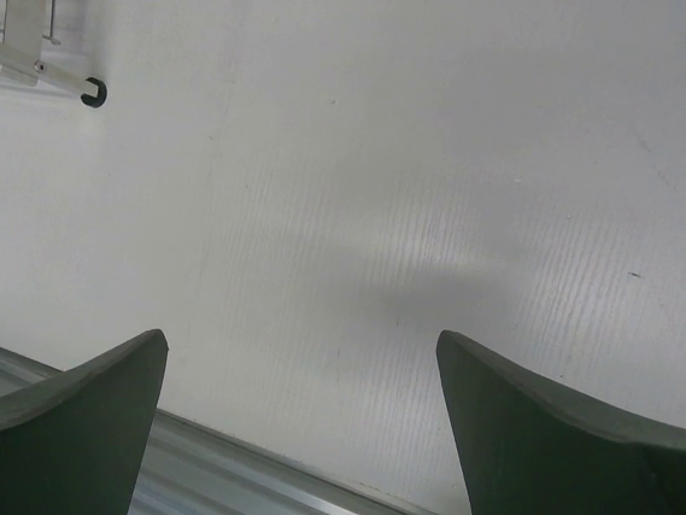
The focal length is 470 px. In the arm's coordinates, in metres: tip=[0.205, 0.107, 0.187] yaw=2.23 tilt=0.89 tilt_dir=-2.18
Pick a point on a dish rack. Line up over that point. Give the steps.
Dish rack: at (25, 17)
Spot straight below the gripper: (393, 302)
Offset right in the image ~ -0.251 m
Offset up in the image ~ 0.203 m
Image right, in the arm's axes = (cos(yaw), sin(yaw)) = (cos(2.23), sin(2.23)) = (-0.612, 0.790)
Image up, in the arm's axes = (-sin(yaw), cos(yaw)) = (-0.790, -0.612)
Move = offset right * image right + offset up * image up = -0.251 * (-0.612, 0.790) + 0.203 * (-0.790, -0.612) = (-0.007, -0.323) m
Goal = tip + move = (0.205, 0.107) + (-0.007, -0.323) = (0.198, -0.216) m
Distance to move = sqrt((-0.007)**2 + (-0.323)**2) = 0.323 m
Lined up before the move (within 0.02 m)? 0.323 >= 0.02, so no
